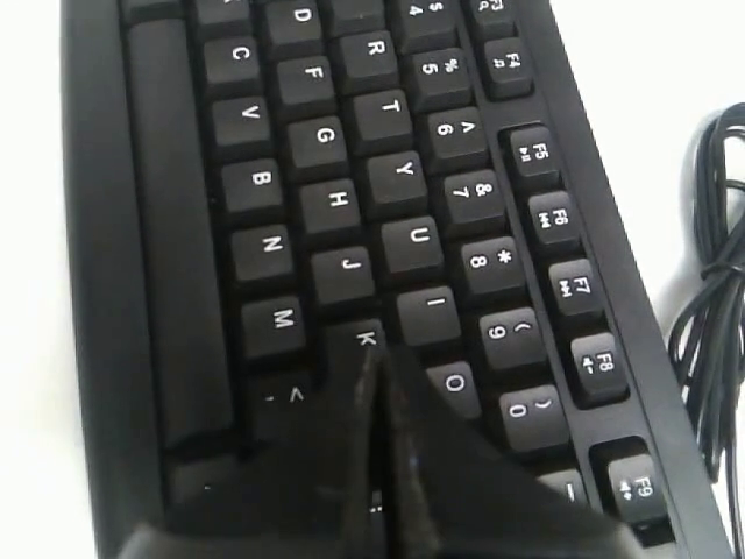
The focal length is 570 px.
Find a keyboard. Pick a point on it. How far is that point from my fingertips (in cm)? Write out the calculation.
Where the fingertips would meet: at (378, 417), depth ≈ 12.0 cm
Keyboard: at (313, 140), depth ≈ 15.7 cm
Ahead = object depth - fingertip depth = 15.7 - 12.0 = 3.7 cm
Right of the fingertips ≈ -1.7 cm
Down from the fingertips ≈ -6.5 cm
Total distance = √(ahead² + right² + down²) = √(3.7² + (-1.7)² + (-6.5)²) = 7.7 cm
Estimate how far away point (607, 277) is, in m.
0.152
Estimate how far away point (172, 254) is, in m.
0.148
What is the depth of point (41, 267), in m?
0.161
